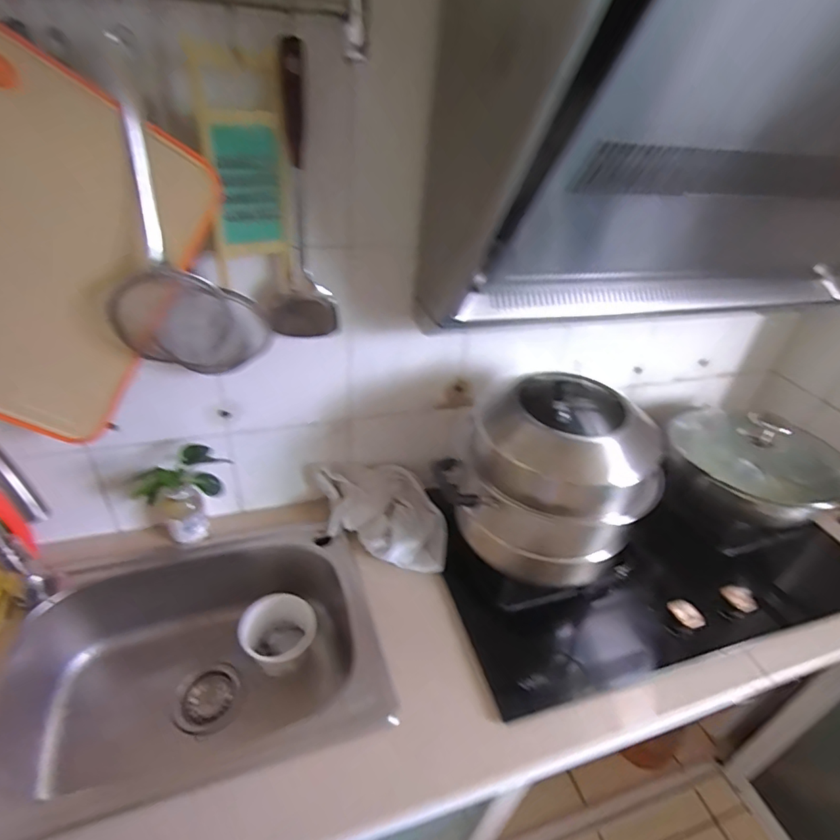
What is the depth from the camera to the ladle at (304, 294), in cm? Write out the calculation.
Edges: (302, 41), (300, 338)
True span across the view: about 37.5 cm
Span in the image = sqrt((302 - 300)^2 + (338 - 41)^2) = 297 px
Focal length: about 500 px
Distance = focal length * true span / span in the image = 500 * 37.5 / 297 = 63.1 cm
